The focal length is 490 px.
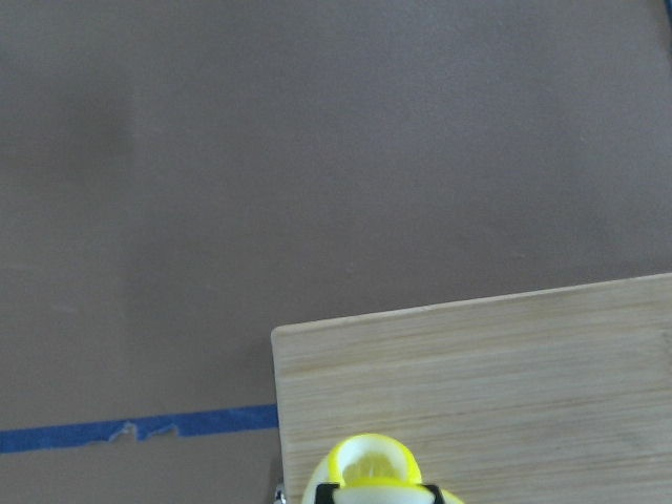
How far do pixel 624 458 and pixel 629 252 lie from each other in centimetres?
8.4

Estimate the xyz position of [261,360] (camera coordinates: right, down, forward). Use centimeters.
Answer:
(-3.4, 4.9, 21.7)

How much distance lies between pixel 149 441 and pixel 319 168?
146 mm

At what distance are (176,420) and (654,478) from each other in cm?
19.2

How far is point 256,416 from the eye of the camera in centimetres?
21.2

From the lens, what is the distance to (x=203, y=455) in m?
0.212

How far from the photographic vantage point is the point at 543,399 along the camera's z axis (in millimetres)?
186

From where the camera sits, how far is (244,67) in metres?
0.247

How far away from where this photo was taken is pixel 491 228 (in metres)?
0.217

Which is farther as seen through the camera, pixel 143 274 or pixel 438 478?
pixel 143 274

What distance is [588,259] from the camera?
0.688 ft

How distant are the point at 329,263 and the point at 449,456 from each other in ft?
0.309

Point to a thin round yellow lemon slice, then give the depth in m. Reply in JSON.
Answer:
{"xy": [366, 464], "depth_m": 0.159}

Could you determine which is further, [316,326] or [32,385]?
[32,385]

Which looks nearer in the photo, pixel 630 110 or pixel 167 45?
pixel 630 110

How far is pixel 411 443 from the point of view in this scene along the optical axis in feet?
0.615

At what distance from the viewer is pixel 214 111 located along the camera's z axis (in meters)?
0.244

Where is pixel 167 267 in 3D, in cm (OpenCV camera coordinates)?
(-8.1, 0.8, 23.1)
